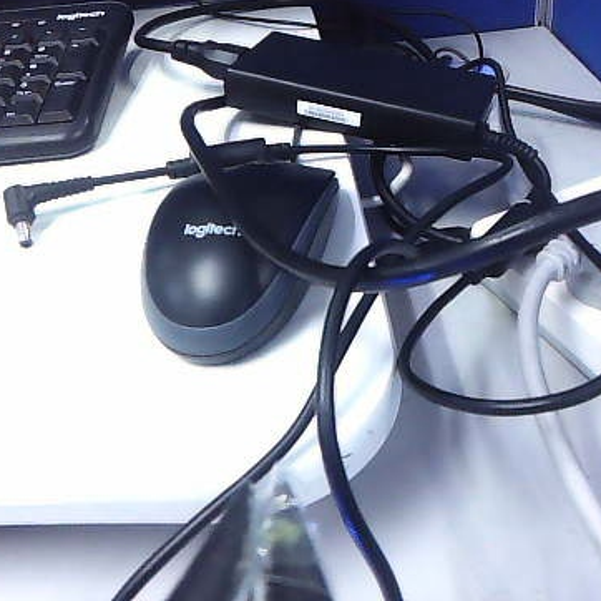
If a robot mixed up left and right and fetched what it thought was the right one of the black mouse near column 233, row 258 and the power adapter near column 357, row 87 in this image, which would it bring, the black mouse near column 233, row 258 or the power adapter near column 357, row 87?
the black mouse
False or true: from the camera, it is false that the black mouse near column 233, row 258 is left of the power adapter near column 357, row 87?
false
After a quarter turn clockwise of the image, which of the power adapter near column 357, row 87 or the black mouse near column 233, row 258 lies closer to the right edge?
the power adapter
